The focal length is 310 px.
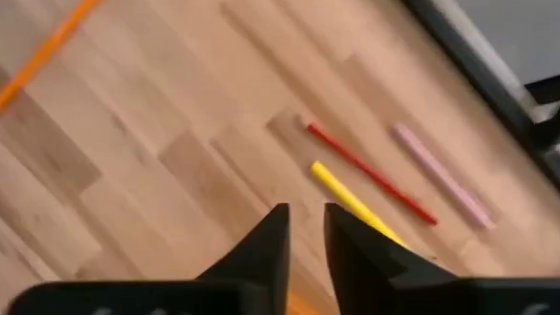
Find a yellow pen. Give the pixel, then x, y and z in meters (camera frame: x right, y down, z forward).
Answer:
(352,202), at (0.068, 0.043, 0.294)

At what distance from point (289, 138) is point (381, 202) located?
0.362ft

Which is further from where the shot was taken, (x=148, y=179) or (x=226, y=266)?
(x=148, y=179)

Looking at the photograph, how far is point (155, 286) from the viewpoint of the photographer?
3.4 cm

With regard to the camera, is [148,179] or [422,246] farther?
[422,246]

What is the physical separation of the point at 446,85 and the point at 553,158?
0.136 m

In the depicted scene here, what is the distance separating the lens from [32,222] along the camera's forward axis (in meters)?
0.267

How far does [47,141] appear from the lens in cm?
27.2

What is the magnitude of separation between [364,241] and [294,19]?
0.894 feet

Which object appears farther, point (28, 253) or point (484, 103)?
point (484, 103)

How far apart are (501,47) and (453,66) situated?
5.8 cm

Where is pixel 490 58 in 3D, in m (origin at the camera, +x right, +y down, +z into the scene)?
(0.219, -0.103, 0.320)

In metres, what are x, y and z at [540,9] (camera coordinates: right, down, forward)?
(0.268, -0.153, 0.318)

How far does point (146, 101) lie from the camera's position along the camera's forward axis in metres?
0.282

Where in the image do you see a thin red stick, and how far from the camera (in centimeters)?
[371, 175], 30.0 centimeters

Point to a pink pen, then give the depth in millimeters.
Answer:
(442, 177), 310 millimeters

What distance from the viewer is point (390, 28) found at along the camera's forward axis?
1.017ft

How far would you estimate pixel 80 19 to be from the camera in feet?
0.915

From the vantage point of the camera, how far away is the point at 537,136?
0.304 m

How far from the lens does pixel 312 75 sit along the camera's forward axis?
300 millimetres
